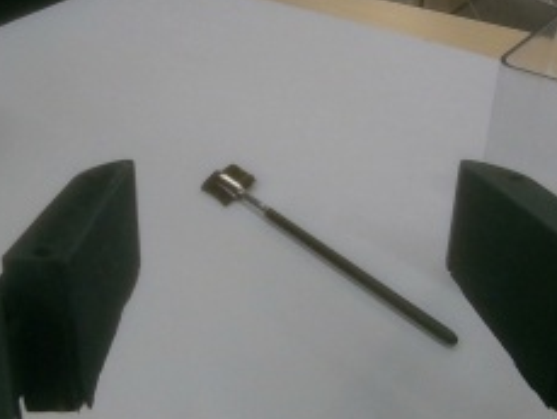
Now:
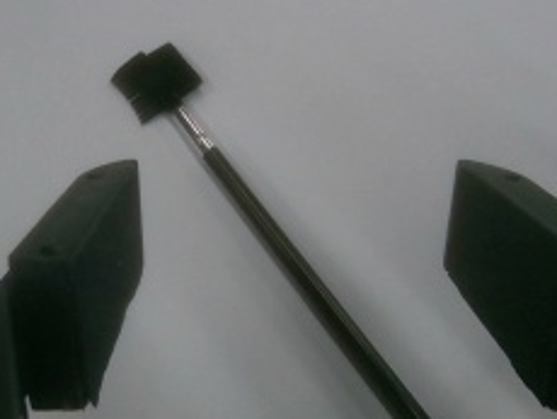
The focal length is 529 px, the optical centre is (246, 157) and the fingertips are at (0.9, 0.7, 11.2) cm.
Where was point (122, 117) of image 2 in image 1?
[210, 206]
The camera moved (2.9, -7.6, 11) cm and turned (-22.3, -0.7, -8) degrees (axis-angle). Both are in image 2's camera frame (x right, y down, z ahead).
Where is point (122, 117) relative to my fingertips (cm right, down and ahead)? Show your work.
In image 1: (210, 206)
Lens distortion: small
With the camera's turn undone = (210, 206) rotated by (22.3, 0.7, 8) degrees = (223, -9)
Shift in y = -9 - 117 = -126 px
Pixels from centre = -9 - 157 = -166 px
Depth = (focal length × move down - pixels from centre × move ahead) / shift = (529 × (-7.6) - (-166) × 11) / (-126) = (-4020.4 - (-1826)) / (-126) = -2194.4 / (-126) = 17.4 cm
Right of the camera = (x - centre x) × depth / focal length = (122 - 246) × 17.4 / 529 = -4.1 cm
Down from the camera = (y - centre y) × depth / focal length = (117 - 157) × 17.4 / 529 = -1.3 cm
Offset = (right, down, depth) - fingertips = (-4.1, -1.3, 17.4) - (0.9, 0.7, 11.2) = (-5.0, -2.0, 6.2) cm
Between the fingers? no
